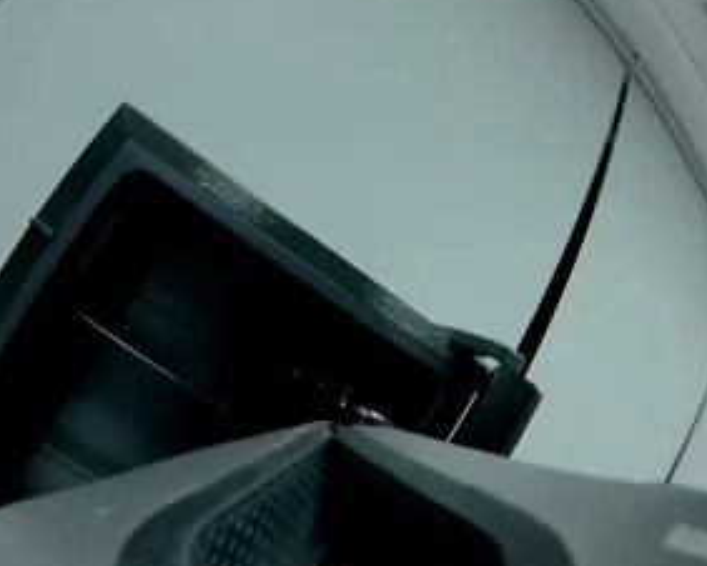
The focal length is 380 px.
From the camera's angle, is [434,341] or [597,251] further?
[597,251]

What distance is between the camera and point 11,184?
0.617 metres

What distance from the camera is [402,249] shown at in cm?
95.4

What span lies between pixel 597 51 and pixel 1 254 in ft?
6.682

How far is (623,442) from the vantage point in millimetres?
1403

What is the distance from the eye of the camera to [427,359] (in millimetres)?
330

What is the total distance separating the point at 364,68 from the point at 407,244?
46.8 centimetres

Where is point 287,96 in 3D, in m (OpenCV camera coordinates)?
(-0.153, -0.442, 0.818)

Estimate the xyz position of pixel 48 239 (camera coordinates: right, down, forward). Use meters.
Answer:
(-0.218, -0.027, 0.222)

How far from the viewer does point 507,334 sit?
110.3 centimetres

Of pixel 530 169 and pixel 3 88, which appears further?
pixel 530 169

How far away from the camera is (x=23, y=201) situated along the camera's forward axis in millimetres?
632

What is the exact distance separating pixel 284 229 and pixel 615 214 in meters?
1.439

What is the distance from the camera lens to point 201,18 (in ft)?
2.381

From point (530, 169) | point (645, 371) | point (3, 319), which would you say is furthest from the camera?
point (645, 371)

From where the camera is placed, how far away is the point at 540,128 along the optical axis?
3.620 ft

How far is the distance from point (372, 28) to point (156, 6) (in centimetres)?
55.6

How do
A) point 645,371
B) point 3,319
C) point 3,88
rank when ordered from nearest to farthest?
point 3,319, point 3,88, point 645,371

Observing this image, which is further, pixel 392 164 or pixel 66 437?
pixel 392 164

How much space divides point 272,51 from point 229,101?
170 mm

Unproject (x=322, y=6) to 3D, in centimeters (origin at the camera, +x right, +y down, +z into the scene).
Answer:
(-7.0, -71.5, 82.4)

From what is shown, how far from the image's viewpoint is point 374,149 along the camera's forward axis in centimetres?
90.6

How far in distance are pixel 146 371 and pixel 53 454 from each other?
21.0 centimetres
